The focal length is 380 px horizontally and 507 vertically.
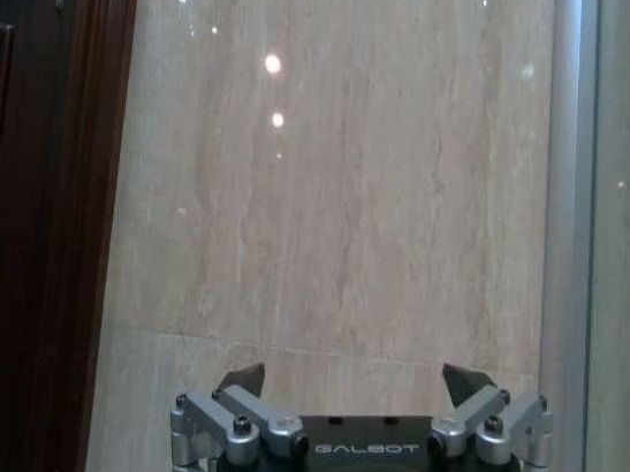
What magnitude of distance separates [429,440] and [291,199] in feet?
1.084

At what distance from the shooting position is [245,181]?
17.04 inches

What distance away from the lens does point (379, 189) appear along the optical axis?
44.8 centimetres

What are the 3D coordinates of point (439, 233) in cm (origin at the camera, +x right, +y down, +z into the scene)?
(15.4, -0.2, 45.1)

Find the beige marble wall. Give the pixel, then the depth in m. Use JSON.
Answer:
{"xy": [343, 200], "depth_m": 0.442}

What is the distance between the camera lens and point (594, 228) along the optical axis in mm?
430

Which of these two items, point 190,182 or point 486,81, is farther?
point 486,81

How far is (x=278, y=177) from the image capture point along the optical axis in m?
0.437

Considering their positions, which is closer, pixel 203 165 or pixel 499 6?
pixel 203 165

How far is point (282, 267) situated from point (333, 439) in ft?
1.002

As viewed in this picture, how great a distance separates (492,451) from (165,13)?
0.463 metres

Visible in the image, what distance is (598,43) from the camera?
1.467 feet

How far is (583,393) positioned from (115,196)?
561 millimetres

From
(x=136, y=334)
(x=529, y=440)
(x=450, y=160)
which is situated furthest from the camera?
(x=450, y=160)

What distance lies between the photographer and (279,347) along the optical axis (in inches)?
16.65

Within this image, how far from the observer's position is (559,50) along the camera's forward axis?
476mm

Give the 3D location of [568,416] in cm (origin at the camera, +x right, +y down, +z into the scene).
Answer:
(29.6, 15.8, 40.9)

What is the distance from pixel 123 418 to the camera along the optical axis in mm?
402
